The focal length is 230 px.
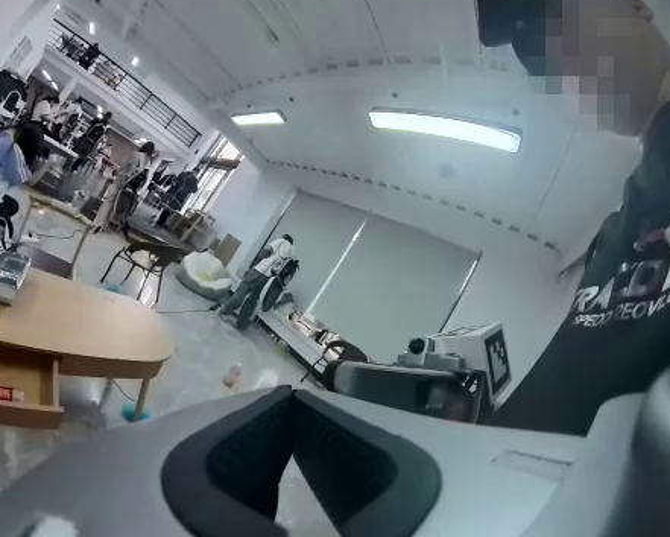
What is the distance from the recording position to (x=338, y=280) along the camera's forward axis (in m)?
3.689

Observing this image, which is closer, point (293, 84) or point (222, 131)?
point (293, 84)

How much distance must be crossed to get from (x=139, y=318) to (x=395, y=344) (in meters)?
2.976

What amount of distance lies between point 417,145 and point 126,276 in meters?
3.496

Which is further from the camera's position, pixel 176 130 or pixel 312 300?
pixel 176 130

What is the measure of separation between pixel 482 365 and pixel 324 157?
13.250 ft

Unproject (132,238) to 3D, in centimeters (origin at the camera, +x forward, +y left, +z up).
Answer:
(293.5, 335.4, 55.8)

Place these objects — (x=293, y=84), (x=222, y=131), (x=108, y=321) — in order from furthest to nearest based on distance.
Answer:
(x=222, y=131) > (x=293, y=84) > (x=108, y=321)

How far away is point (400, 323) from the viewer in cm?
316.6

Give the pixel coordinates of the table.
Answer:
[70,321]

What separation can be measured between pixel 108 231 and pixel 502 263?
5783 millimetres

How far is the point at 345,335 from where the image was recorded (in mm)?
3355

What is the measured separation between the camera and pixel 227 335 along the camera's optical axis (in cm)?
251.7

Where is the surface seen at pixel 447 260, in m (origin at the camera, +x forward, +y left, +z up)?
(3.196, -1.594, 0.113)

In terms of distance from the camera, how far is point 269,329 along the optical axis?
3581mm

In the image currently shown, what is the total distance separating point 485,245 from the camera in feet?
9.566

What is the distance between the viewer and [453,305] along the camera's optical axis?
2.985 metres

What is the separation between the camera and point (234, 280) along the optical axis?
3.825m
